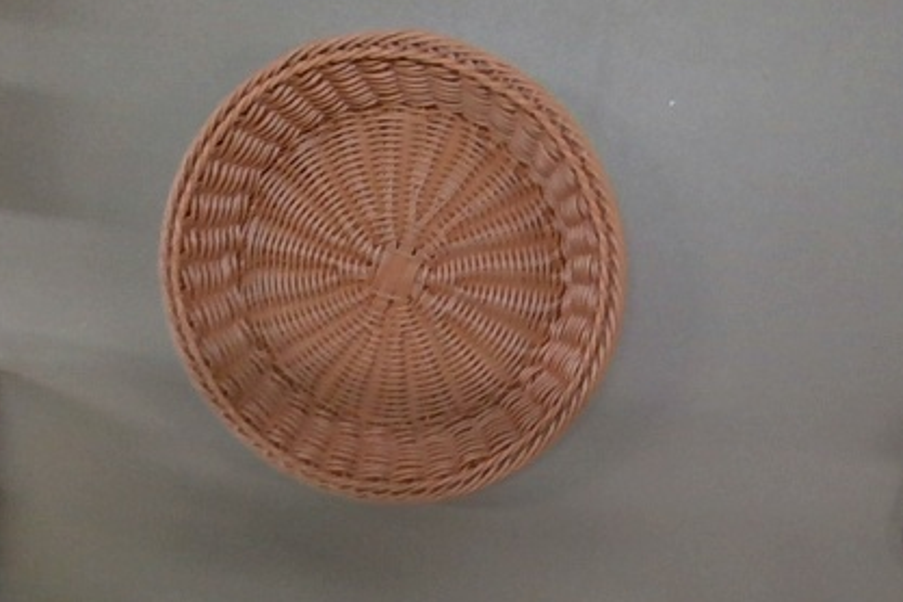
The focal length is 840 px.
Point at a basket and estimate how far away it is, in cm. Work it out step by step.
Pixel: (395, 245)
Edge pixels: (360, 36), (426, 499)
Size in pixels = √((426 - 360)² + (499 - 36)²) = 468 px
Physical size ≈ 29.0 cm
Distance from the camera = focal length × physical size / size in pixels = 840 × 29.0 / 468 = 52.1 cm
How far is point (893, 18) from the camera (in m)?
0.54
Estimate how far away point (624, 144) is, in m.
0.56
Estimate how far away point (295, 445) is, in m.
0.57
